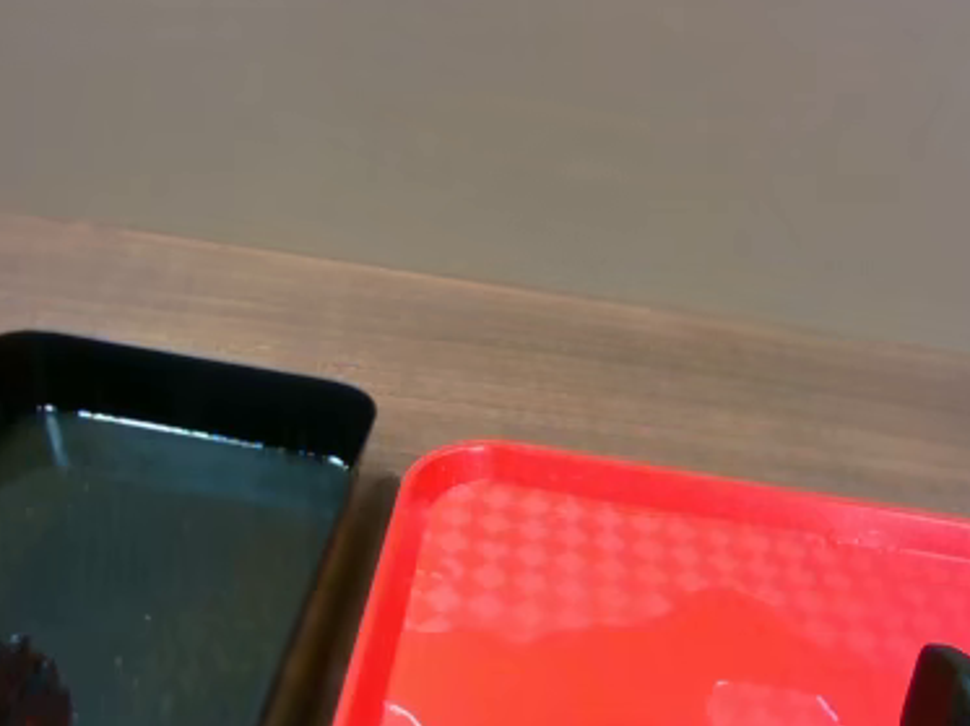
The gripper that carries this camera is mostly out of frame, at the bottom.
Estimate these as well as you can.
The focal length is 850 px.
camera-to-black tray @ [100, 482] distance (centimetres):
36.7
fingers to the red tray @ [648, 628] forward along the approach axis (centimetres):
19.4
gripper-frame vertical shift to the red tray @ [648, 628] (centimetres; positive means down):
16.2
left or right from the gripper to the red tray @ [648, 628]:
right
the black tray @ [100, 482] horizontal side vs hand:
left
